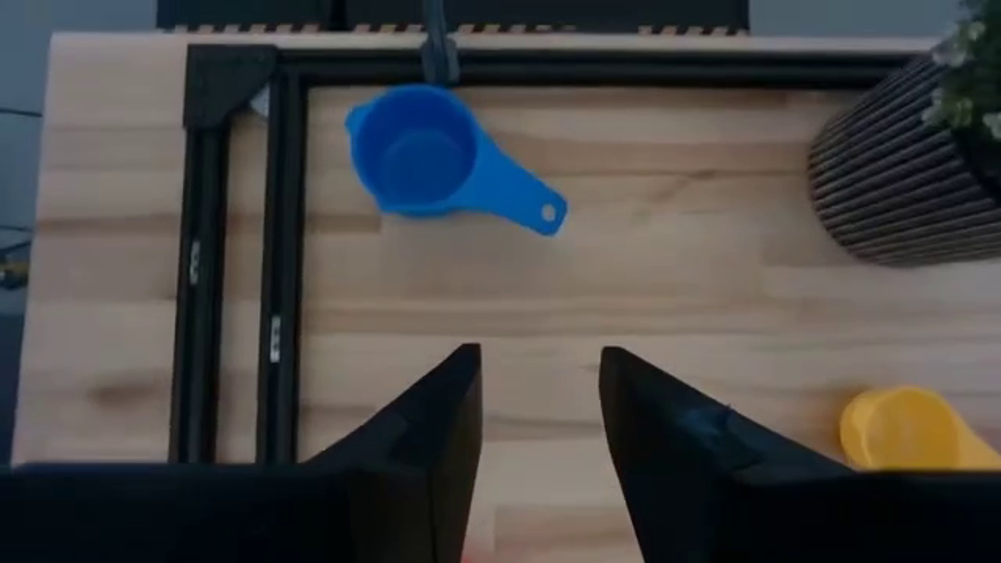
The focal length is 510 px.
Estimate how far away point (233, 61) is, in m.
0.341
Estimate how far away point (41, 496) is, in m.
0.034
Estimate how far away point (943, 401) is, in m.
0.317
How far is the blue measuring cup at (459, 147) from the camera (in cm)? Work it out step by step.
True size: about 6.7 cm
Edges: (450, 211), (465, 106)
Apparent size = sqrt((465 - 450)^2 + (211 - 106)^2) = 106 px
Distance from the camera = focal length * true size / apparent size = 510 * 6.7 / 106 = 32.2 cm
